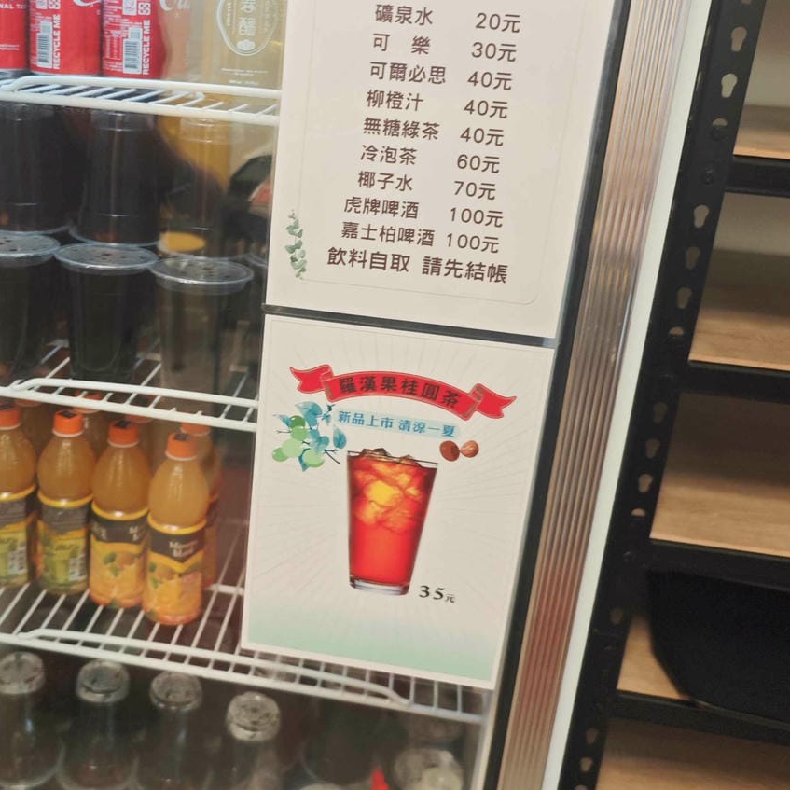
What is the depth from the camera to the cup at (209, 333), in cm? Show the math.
Edges: (202, 255), (202, 393)
True size across the view ≈ 13.2 cm
Size in pixels = 393 − 255 = 138 px
Focal length ≈ 990 px
Depth = focal length × true size / size in pixels = 990 × 13.2 / 138 = 94.7 cm
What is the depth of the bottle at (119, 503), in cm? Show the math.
Edges: (125, 419), (113, 608)
True size across the view ≈ 20.2 cm
Size in pixels = √((125 − 113)² + (608 − 419)²) = 189 px
Depth = focal length × true size / size in pixels = 990 × 20.2 / 189 = 105.8 cm
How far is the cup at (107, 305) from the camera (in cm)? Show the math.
Edges: (107, 244), (107, 383)
True size across the view ≈ 13.2 cm
Size in pixels = 383 − 244 = 139 px
Depth = focal length × true size / size in pixels = 990 × 13.2 / 139 = 94.0 cm
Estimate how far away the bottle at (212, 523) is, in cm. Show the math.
Edges: (192, 423), (214, 583)
True size across the view ≈ 17.9 cm
Size in pixels = √((214 − 192)² + (583 − 423)²) = 162 px
Depth = focal length × true size / size in pixels = 990 × 17.9 / 162 = 109.4 cm
